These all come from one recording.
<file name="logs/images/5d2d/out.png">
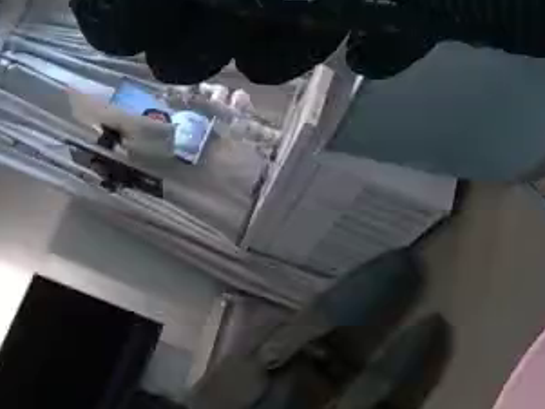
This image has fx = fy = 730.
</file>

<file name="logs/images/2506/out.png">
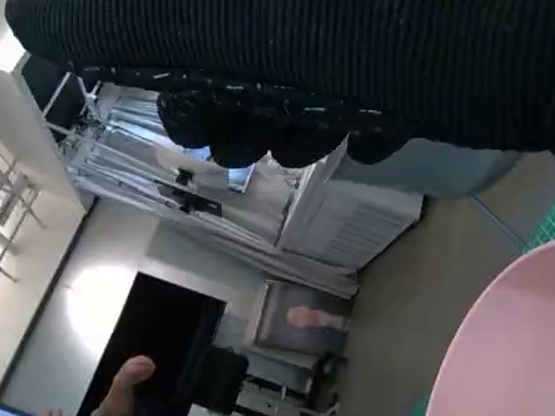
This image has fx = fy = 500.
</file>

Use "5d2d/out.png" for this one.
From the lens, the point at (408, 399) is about 21.4 centimeters away.
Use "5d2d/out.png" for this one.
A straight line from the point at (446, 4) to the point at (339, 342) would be 15.7 centimeters long.
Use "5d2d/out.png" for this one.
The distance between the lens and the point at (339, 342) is 22.0 centimeters.
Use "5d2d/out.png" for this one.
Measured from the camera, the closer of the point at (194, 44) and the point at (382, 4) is the point at (382, 4).
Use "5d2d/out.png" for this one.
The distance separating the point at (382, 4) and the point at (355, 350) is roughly 15.8 centimeters.
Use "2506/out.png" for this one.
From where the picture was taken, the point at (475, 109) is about 7.2 centimeters away.
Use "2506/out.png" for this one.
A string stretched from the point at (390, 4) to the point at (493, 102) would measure 2.0 centimeters.
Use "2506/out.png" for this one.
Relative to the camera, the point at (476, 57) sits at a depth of 6.9 centimeters.
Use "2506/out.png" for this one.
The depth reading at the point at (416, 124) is 7.8 centimeters.
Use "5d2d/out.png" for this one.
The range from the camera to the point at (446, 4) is 7.5 centimeters.
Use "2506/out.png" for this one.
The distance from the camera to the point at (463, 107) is 7.3 centimeters.
